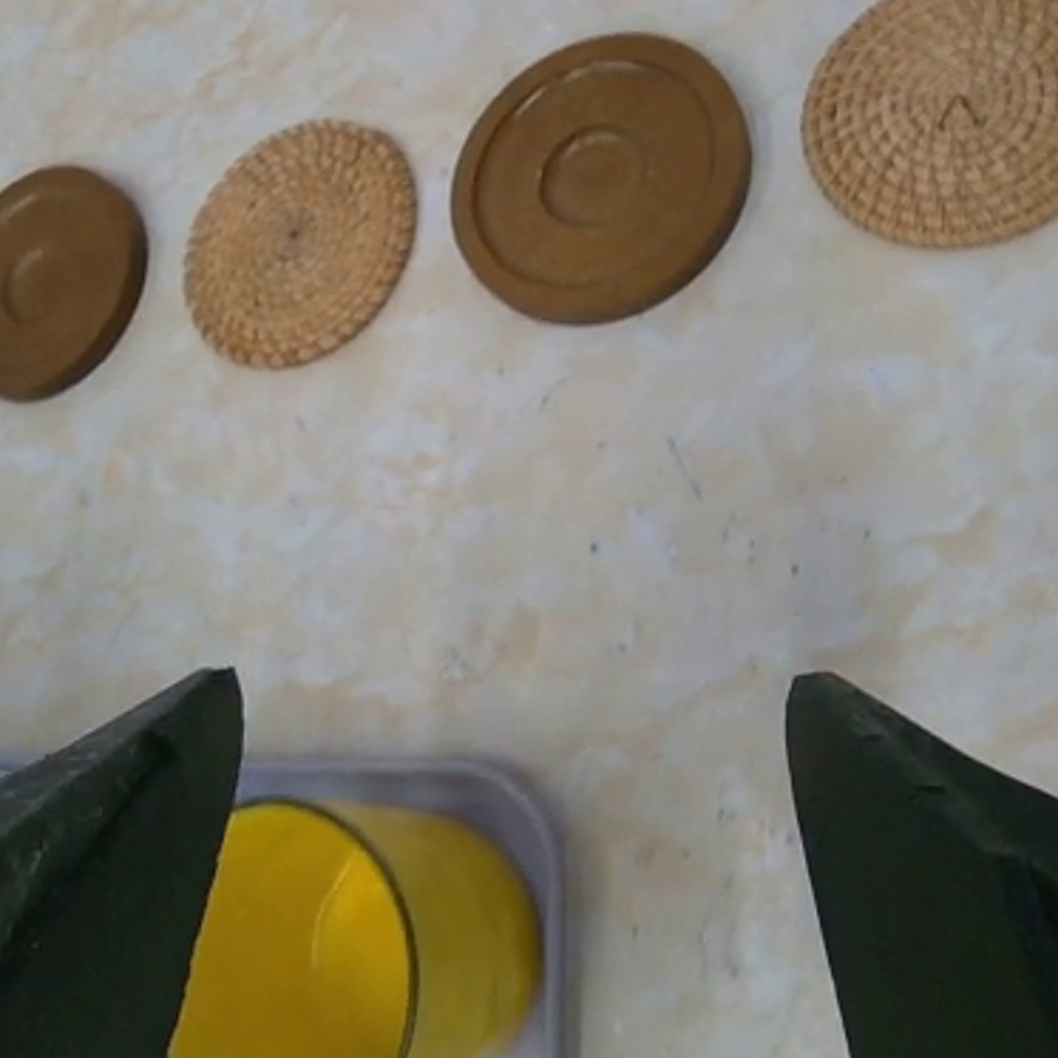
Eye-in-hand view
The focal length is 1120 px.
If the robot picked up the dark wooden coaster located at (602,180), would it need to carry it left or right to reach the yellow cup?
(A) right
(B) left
(B) left
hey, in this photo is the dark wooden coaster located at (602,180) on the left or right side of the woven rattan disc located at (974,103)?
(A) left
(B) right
(A) left
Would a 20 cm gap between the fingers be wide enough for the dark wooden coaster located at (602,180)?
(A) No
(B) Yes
(B) Yes
